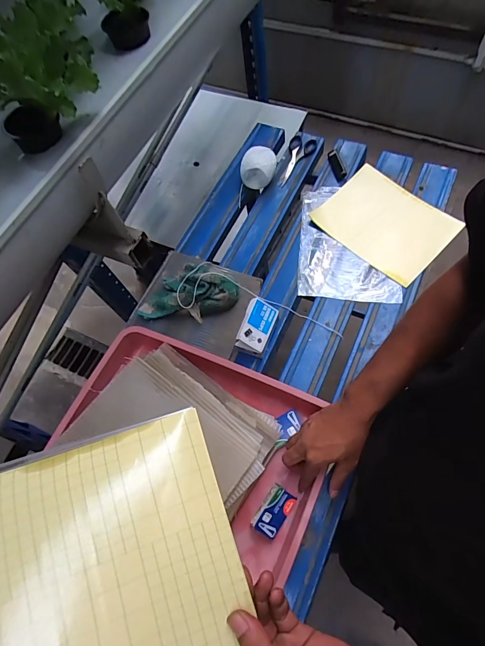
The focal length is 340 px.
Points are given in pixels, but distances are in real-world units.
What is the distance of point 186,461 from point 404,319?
30.9 centimetres

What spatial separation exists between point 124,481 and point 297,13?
7.651 feet

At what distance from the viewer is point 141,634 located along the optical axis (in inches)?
9.49

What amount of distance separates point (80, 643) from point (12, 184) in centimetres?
57.0

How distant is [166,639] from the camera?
24.0 cm

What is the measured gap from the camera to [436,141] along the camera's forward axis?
1872mm

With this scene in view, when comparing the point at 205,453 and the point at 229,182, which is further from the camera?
the point at 229,182

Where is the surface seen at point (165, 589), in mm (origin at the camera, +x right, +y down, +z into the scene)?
(-58, 206, 252)

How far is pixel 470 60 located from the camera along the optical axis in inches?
61.11

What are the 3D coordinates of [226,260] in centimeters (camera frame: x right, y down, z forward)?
(-2.7, -12.1, 71.5)

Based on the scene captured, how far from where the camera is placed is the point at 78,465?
0.283m

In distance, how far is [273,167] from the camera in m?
0.765

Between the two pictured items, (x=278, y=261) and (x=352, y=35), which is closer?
(x=278, y=261)

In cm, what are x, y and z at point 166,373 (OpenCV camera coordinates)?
(-11.5, 8.4, 54.9)

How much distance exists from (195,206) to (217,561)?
1.361 m

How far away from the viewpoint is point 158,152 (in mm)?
1164

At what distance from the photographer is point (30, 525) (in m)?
0.264

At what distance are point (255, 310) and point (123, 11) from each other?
1.753 ft

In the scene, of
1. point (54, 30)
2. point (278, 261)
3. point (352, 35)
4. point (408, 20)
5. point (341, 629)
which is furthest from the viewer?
point (352, 35)

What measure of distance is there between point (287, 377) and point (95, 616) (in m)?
0.416

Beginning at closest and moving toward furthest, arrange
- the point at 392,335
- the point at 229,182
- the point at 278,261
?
the point at 392,335
the point at 278,261
the point at 229,182

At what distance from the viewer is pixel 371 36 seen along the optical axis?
172.3 cm

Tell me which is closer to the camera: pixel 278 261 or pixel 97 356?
pixel 278 261
